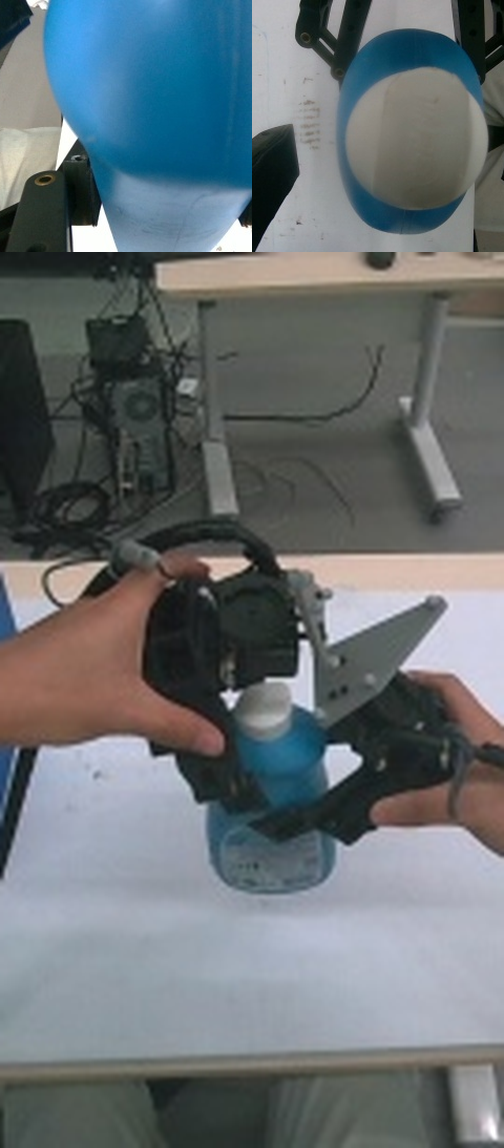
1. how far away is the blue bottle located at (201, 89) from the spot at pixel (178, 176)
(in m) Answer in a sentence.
The estimated distance from the blue bottle located at (201, 89) to the spot at pixel (178, 176) is 0.02 meters.
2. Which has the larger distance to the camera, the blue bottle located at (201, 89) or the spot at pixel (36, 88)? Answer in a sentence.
For the blue bottle located at (201, 89) versus the spot at pixel (36, 88), the deeper object is the spot at pixel (36, 88).
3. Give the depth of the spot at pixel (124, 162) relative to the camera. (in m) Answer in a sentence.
The distance from the camera to the spot at pixel (124, 162) is 0.05 meters.
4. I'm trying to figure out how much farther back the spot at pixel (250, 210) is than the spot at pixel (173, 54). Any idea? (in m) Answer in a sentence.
The difference in camera distance, the spot at pixel (250, 210) minus the spot at pixel (173, 54), is 0.04 meters.
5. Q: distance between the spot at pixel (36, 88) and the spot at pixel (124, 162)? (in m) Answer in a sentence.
Taking depth into account, the spot at pixel (36, 88) and the spot at pixel (124, 162) are 1.26 meters apart.
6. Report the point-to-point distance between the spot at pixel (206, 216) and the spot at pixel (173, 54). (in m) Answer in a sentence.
The distance separating the spot at pixel (206, 216) and the spot at pixel (173, 54) is roughly 0.05 meters.
